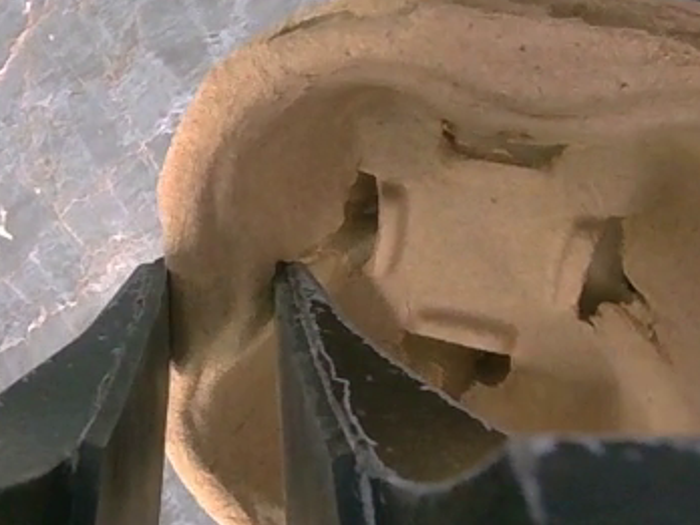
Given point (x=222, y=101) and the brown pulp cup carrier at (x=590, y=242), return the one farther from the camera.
the brown pulp cup carrier at (x=590, y=242)
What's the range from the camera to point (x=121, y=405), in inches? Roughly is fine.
3 inches
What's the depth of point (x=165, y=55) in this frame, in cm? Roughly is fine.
27 centimetres
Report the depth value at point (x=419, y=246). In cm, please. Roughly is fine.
16 centimetres
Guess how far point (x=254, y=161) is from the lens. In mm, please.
126 millimetres
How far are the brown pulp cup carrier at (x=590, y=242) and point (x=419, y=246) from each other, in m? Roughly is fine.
0.03 metres
